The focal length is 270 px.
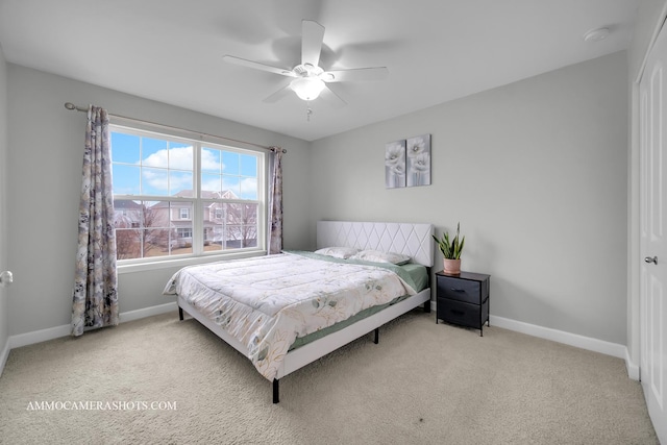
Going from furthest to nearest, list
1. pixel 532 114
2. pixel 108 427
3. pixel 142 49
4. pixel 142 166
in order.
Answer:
1. pixel 142 166
2. pixel 532 114
3. pixel 142 49
4. pixel 108 427

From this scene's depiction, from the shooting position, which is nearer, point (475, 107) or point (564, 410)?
point (564, 410)

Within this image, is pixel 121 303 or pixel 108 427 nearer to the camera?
pixel 108 427

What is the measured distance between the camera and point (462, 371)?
207 cm

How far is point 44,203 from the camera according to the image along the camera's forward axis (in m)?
2.60

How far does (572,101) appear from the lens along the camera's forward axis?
8.02 feet

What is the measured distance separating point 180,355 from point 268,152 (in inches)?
121

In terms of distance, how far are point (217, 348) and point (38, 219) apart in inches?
84.1

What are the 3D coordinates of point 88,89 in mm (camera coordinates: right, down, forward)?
(-2561, -1392, 2795)

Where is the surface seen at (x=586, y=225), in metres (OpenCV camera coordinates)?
(2.26, 0.03, 2.40)

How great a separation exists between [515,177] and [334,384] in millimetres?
2626

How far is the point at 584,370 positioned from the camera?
2.05 metres

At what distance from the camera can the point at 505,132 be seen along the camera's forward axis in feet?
9.27

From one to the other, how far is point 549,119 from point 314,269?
2.77m

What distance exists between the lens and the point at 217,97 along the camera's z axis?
311 cm

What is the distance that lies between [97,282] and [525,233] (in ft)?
14.4

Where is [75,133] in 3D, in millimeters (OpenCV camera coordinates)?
(-2641, -907, 2742)

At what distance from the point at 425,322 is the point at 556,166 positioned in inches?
80.0

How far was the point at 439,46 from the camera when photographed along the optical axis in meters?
2.17

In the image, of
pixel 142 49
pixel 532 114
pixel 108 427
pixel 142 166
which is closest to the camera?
pixel 108 427

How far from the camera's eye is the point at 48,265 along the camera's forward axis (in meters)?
2.62

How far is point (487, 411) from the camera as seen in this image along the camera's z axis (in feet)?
5.40
